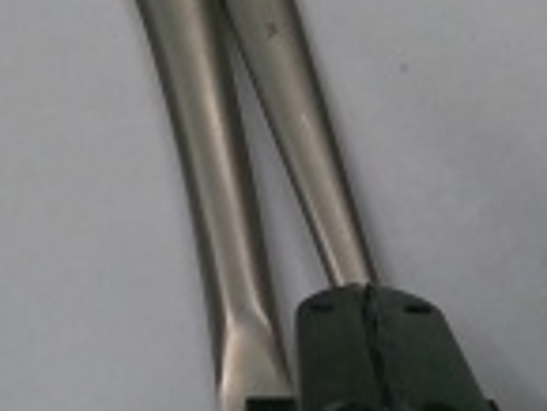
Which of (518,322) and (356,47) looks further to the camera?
(356,47)

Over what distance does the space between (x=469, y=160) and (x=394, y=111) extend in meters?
0.016

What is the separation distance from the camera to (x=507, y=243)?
0.131 metres

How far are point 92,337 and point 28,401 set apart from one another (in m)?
0.014

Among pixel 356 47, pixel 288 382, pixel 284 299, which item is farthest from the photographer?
pixel 356 47

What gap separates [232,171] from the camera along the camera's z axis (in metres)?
0.137

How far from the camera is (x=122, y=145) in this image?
14.6 cm

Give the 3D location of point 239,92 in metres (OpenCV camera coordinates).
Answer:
(-0.006, -0.020, 0.148)

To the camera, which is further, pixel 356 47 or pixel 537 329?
pixel 356 47

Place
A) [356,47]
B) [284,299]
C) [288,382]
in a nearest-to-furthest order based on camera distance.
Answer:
[288,382]
[284,299]
[356,47]

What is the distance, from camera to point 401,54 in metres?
0.148

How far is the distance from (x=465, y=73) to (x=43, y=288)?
8.1 cm

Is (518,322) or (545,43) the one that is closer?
(518,322)

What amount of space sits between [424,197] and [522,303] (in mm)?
23

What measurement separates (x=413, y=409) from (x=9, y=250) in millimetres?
86

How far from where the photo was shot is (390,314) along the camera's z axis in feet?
0.315

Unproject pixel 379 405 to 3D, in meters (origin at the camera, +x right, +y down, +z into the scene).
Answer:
(0.010, 0.020, 0.078)

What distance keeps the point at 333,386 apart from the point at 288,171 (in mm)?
62

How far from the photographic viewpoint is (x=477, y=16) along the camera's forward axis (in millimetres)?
150

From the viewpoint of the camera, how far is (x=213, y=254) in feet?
0.434

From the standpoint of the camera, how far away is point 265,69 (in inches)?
5.72

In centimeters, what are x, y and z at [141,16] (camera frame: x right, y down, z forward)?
(-2.5, -3.5, 15.7)

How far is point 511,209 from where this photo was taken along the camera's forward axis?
133mm
